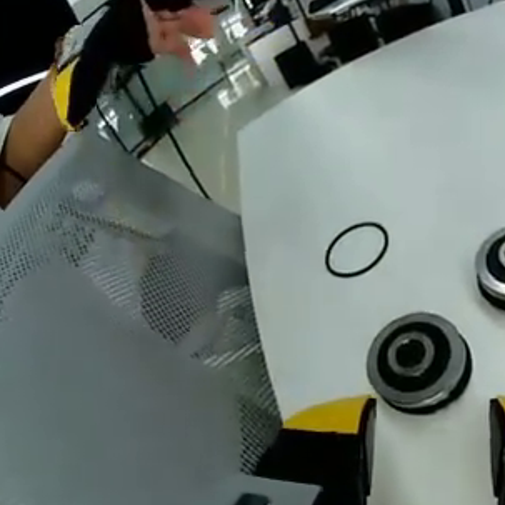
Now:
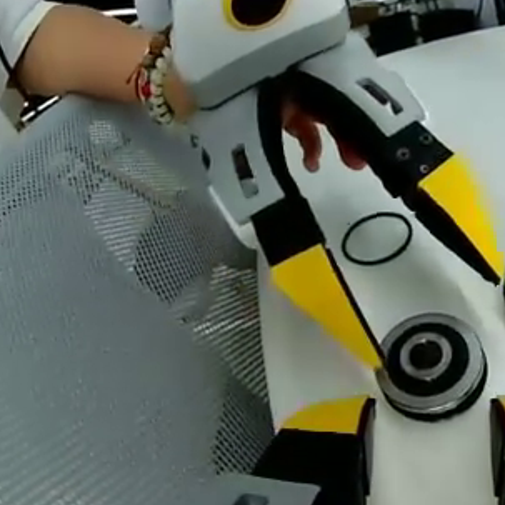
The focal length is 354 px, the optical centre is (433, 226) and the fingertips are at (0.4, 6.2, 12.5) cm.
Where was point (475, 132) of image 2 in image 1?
[438, 128]
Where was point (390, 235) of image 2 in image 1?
[369, 245]
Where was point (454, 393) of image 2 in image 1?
[440, 385]
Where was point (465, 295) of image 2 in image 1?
[442, 291]
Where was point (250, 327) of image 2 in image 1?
[256, 350]
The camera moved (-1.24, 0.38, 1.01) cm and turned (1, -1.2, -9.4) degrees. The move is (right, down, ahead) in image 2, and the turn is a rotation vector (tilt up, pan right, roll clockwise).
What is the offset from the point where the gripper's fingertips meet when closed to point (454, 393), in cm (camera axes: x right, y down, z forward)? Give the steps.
In image 1: (440, 385)
Lens distortion: too large to triangulate
Depth ≈ 11.5 cm
Right of the camera ≈ 0.7 cm
Down from the camera ≈ 5.9 cm
Offset = (right, down, depth) - fingertips = (0.7, 5.9, 11.5) - (0.4, 6.2, 12.5) = (0.3, -0.3, -1.0) cm
Would the fingertips close on that exact spot? yes
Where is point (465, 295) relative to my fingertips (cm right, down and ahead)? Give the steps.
In image 1: (442, 291)
Lens distortion: small
Corrected for the turn = (442, 291) rotated by (-1, 1.2, 9.4) degrees = (438, 299)
Parallax in x = 438 - 465 = -27 px
Pixels from centre = 438 - 433 = 5 px
Depth = (focal length · move right - pixels from centre · move ahead) / parallax = (354 · (-1.24) - 5 · 1.01) / (-27) = (-438.96 - 5.05) / (-27) = -444.01 / (-27) = 16.4 cm
Right of the camera = (x - centre x) · depth / focal length = (465 - 433) · 16.4 / 354 = 1.5 cm
Down from the camera = (y - centre y) · depth / focal length = (295 - 226) · 16.4 / 354 = 3.2 cm
Offset = (right, down, depth) - fingertips = (1.5, 3.2, 16.4) - (0.4, 6.2, 12.5) = (1.1, -3.0, 3.9) cm
Would the fingertips close on that exact spot? no
